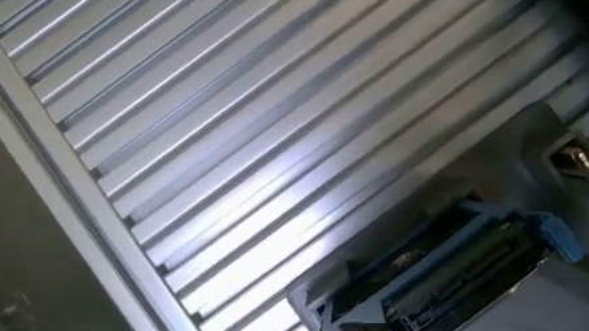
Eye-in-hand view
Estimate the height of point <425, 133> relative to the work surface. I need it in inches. 0.0
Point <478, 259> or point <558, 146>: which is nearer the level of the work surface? point <558, 146>
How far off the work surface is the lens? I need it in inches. 14.0
